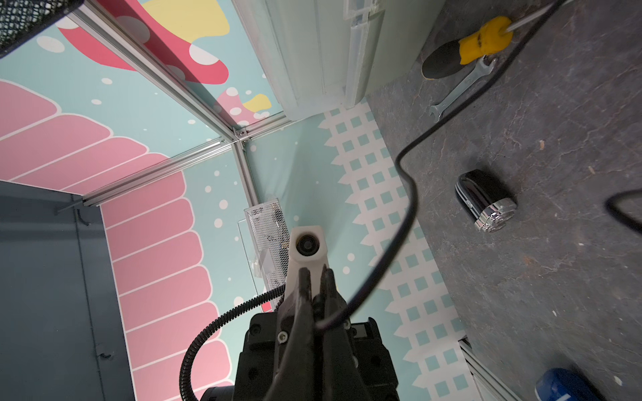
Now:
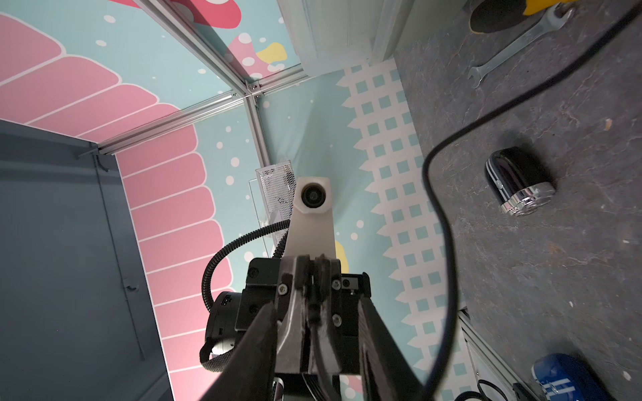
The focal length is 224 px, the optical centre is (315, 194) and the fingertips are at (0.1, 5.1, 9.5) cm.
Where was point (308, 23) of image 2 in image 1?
[287, 77]
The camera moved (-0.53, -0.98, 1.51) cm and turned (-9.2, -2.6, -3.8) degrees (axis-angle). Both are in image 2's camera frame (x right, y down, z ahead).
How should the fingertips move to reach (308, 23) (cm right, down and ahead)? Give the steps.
Same point in image 1: (287, 77)
Lens distortion: small
With the camera's turn undone = (287, 77) rotated by (9.2, 2.6, 3.8) degrees = (305, 26)
Parallax in x = 305 − 308 = -3 px, too small to triangulate
Depth ≈ 23.9 cm
Right of the camera ≈ -0.8 cm
Down from the camera ≈ -17.0 cm
Offset = (right, down, depth) − fingertips = (-0.8, -17.0, 23.9) − (0.1, 5.1, 9.5) = (-0.9, -22.1, 14.4) cm
Is that point where the fingertips would close? no
